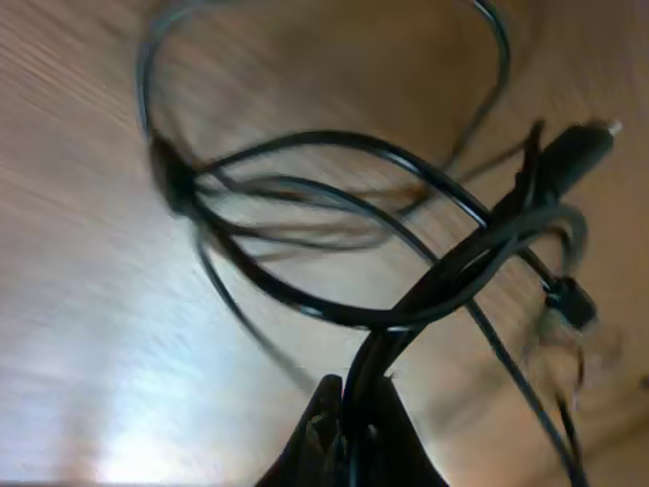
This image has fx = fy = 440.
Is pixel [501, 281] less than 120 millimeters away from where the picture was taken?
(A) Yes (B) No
(B)
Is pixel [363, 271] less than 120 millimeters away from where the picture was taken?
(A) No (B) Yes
(A)
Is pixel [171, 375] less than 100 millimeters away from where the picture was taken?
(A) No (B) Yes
(A)
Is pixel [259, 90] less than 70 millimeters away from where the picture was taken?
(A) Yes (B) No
(B)
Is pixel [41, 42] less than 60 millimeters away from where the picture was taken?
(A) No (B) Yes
(A)
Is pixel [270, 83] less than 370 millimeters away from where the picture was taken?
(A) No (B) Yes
(B)
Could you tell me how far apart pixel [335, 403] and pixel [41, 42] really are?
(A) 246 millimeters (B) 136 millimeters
(B)
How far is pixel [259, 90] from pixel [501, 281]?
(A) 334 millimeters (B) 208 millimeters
(B)
